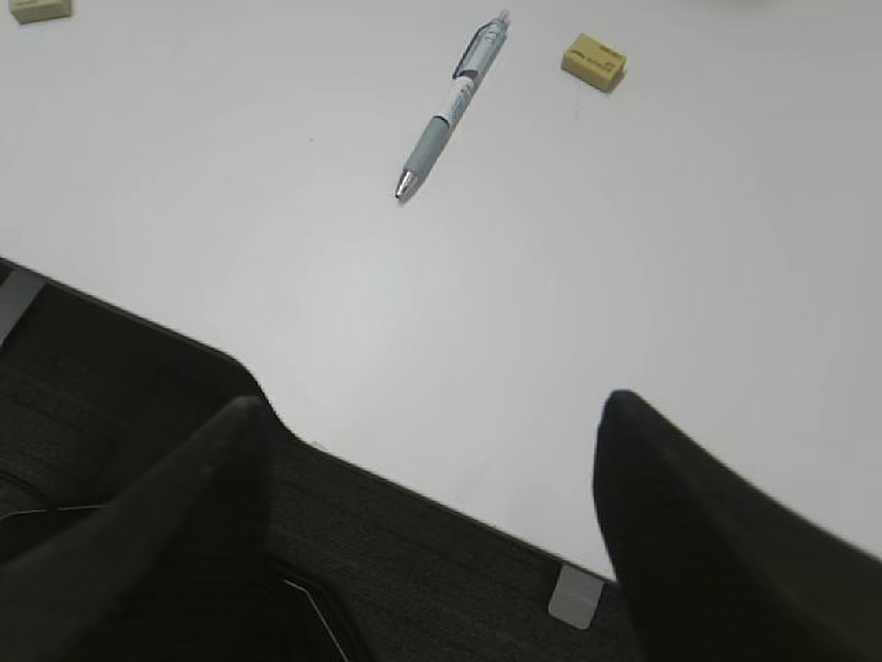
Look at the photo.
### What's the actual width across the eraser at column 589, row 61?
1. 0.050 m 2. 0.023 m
2. 0.023 m

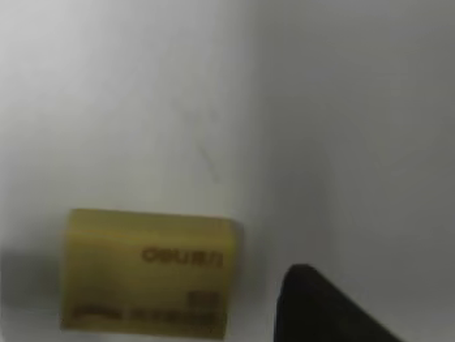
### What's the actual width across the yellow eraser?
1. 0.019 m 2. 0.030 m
2. 0.030 m

